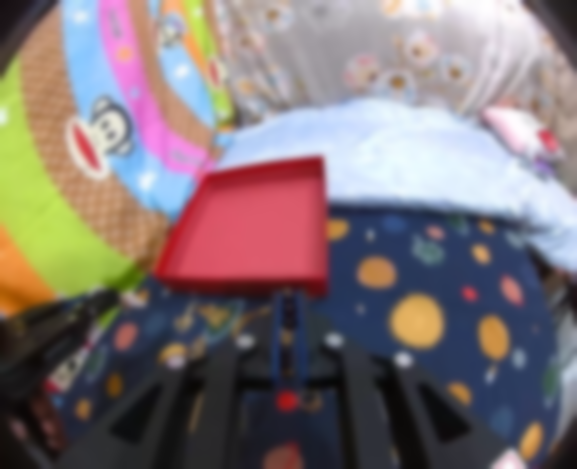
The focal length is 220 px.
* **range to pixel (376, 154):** 47.5 cm
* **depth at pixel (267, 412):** 16.6 cm
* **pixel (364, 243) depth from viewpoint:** 31.4 cm
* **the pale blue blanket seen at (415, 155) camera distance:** 46.2 cm
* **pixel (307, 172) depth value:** 39.8 cm
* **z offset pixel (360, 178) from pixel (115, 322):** 12.8 cm
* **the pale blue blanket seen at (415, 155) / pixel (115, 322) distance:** 71.7 cm
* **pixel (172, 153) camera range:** 52.5 cm
